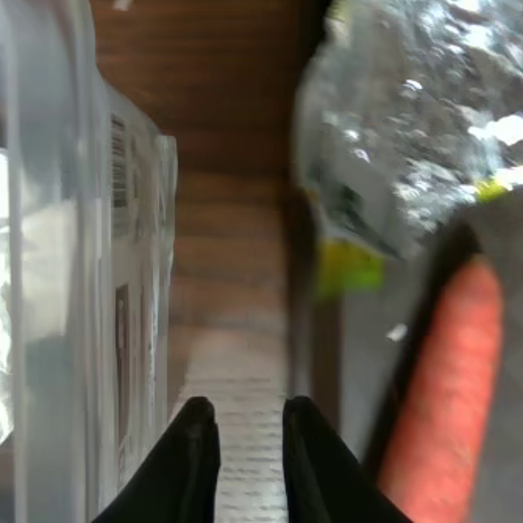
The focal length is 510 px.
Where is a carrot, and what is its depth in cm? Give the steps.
Pixel: (434, 447)
Endpoints: (411, 382), (490, 398)
Size in pixels = √((490 - 411)² + (398 - 382)²) = 81 px
Real size ≈ 2.1 cm
Depth = focal length × real size / size in pixels = 510 × 2.1 / 81 = 13.2 cm
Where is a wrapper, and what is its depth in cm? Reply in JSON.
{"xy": [430, 130], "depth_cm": 12.1}
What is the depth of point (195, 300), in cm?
15.5
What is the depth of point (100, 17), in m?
0.150
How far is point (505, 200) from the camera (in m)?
0.146
